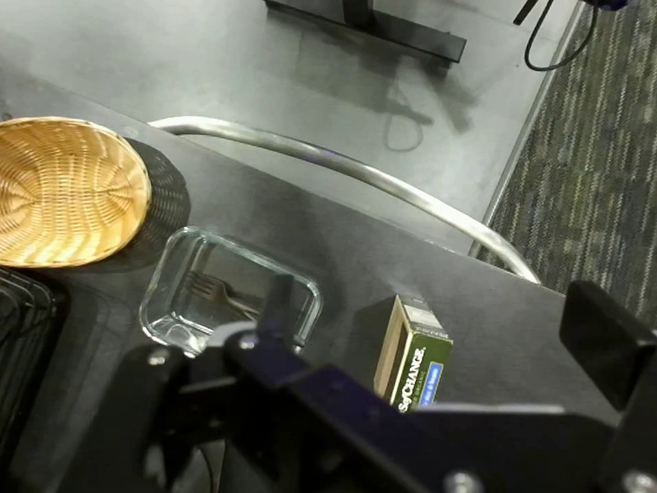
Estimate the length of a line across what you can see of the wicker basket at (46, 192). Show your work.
Physical span ~ 16.1 cm
Edge pixels: (46, 117), (46, 268)
Span in pixels = 268 - 117 = 151 px
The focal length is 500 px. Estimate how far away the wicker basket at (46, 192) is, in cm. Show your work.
Depth = focal length * physical span / span in pixels = 500 * 16.1 / 151 = 53.3 cm
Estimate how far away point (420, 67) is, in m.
1.445
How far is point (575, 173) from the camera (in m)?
1.447
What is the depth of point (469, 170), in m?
1.457
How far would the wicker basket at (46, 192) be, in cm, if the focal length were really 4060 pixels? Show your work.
Depth = focal length * physical span / span in pixels = 4060 * 16.1 / 151 = 432.9 cm
